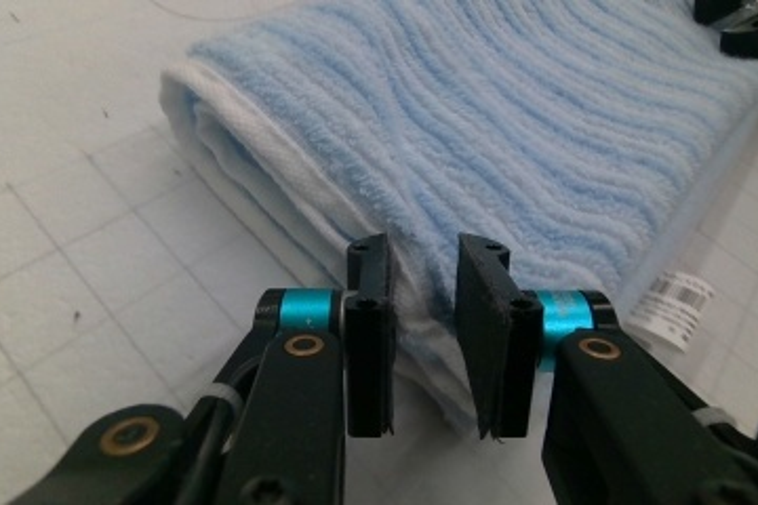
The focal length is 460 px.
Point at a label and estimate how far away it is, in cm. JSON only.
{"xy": [674, 308], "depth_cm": 11.3}
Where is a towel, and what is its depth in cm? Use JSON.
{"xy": [521, 135], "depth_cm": 14.7}
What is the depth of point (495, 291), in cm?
7.8
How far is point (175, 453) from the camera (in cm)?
5.3
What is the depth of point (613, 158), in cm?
14.6
